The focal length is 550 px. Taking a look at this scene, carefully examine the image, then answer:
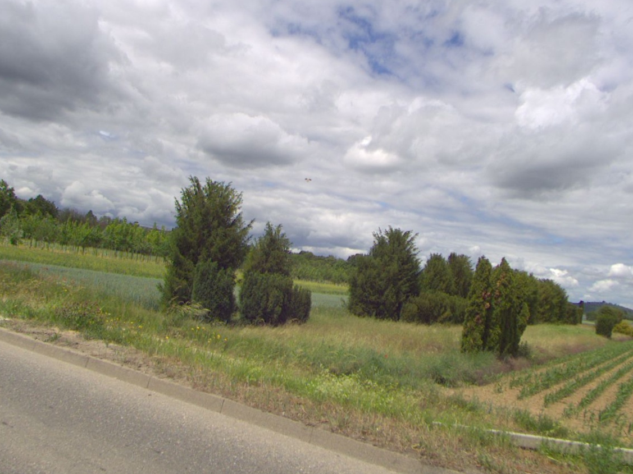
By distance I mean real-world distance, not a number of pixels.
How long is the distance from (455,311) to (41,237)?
5060 centimetres

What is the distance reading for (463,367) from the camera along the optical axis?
60.6ft

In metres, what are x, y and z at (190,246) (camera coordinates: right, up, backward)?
(-4.70, -0.34, -20.54)

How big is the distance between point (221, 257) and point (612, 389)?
15.6 m

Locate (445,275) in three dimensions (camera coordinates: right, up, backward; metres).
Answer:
(9.38, -2.70, -40.55)

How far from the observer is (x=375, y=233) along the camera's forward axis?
115 feet

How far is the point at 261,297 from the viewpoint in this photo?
20423 millimetres

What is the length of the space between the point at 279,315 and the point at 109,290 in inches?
268

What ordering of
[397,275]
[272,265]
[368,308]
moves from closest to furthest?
[272,265] → [368,308] → [397,275]

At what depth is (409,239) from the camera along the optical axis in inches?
1366

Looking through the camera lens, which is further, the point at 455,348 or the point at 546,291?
the point at 546,291

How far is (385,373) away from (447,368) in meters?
4.33

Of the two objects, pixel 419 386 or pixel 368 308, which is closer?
pixel 419 386

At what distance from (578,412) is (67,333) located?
13448 millimetres

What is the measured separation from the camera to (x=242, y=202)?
70.6ft

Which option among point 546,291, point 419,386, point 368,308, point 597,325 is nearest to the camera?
point 419,386

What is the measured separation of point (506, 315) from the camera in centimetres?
2436

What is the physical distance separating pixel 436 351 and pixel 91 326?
51.3ft

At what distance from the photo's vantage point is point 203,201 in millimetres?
20481

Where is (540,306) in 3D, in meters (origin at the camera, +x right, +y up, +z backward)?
(28.14, -8.50, -70.47)

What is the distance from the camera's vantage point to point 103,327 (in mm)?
7774

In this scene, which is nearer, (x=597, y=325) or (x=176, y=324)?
(x=176, y=324)

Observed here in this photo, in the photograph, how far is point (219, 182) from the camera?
21.4 m
